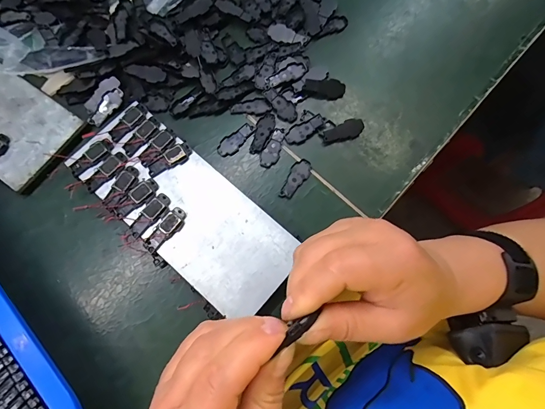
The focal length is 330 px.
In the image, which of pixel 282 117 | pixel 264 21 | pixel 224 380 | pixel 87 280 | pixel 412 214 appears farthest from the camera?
pixel 412 214

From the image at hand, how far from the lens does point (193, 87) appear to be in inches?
12.27

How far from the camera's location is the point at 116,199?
0.266 m

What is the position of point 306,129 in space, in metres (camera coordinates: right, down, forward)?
(0.031, -0.068, 0.302)

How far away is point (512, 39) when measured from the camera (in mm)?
346

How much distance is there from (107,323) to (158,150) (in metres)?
0.141

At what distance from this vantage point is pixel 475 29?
357 mm

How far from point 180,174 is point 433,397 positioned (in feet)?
0.777

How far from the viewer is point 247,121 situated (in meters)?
0.305

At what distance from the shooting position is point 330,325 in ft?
0.578

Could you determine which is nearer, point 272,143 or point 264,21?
point 272,143

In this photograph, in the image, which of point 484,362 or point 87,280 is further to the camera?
point 87,280

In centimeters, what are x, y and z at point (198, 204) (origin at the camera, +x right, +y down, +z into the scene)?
(-6.0, 0.0, 27.1)

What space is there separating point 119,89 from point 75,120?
0.047m

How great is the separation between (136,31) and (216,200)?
188 millimetres

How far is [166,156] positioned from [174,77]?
87 millimetres

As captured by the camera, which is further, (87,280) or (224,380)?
(87,280)

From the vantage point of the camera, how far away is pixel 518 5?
0.354 meters

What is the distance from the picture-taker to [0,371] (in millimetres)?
219

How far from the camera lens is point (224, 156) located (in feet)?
0.975

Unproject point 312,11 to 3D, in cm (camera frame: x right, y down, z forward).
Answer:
(4.0, -19.5, 33.7)

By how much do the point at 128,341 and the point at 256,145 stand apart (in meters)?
0.189

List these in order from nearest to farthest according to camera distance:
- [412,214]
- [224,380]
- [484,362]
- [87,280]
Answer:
[224,380] < [484,362] < [87,280] < [412,214]
